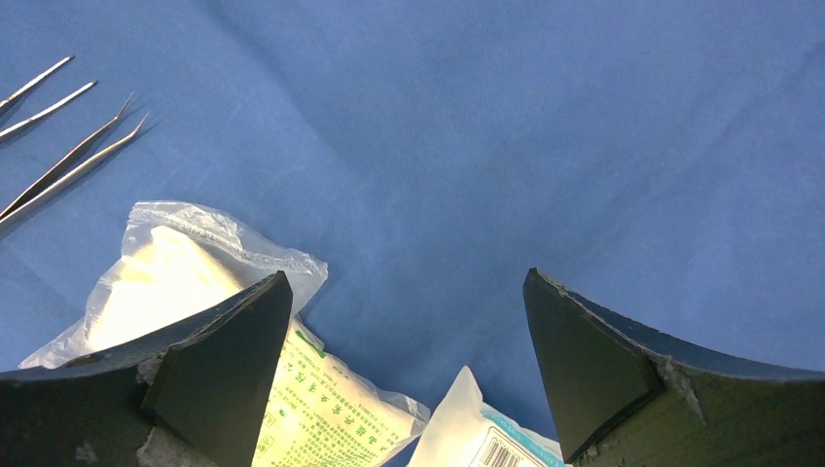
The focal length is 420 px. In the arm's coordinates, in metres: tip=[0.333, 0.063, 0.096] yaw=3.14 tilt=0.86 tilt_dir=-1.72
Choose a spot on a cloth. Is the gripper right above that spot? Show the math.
Cloth: pixel (450, 141)
Going straight down, the gripper lands at: (382, 259)
Offset right in the picture ≈ 0.038 m
Offset up in the picture ≈ 0.066 m
Picture right, in the arm's axes = (cos(yaw), sin(yaw)) = (cos(3.14), sin(3.14)) = (-1.000, 0.002)
Picture up, in the arm's axes = (-sin(yaw), cos(yaw)) = (-0.002, -1.000)
Move = offset right * picture right + offset up * picture up = 0.038 * (-1.000, 0.002) + 0.066 * (-0.002, -1.000) = (-0.038, -0.066) m
Goal = tip + move = (0.333, 0.063) + (-0.038, -0.066) = (0.295, -0.003) m
Length of the move = sqrt((-0.038)^2 + (-0.066)^2) = 0.076 m
Lined up (within 0.02 m)? 0.076 >= 0.02, so no
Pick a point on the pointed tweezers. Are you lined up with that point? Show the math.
Pointed tweezers: pixel (58, 177)
Going straight down, the gripper lands at: (382, 259)
Offset right in the picture ≈ -0.161 m
Offset up in the picture ≈ 0.044 m
Picture right, in the arm's axes = (cos(yaw), sin(yaw)) = (cos(3.14), sin(3.14)) = (-1.000, 0.002)
Picture up, in the arm's axes = (-sin(yaw), cos(yaw)) = (-0.002, -1.000)
Move = offset right * picture right + offset up * picture up = -0.161 * (-1.000, 0.002) + 0.044 * (-0.002, -1.000) = (0.161, -0.044) m
Goal = tip + move = (0.333, 0.063) + (0.161, -0.044) = (0.494, 0.019) m
Length of the move = sqrt(0.161^2 + (-0.044)^2) = 0.167 m
Lined up (within 0.02 m)? 0.167 >= 0.02, so no
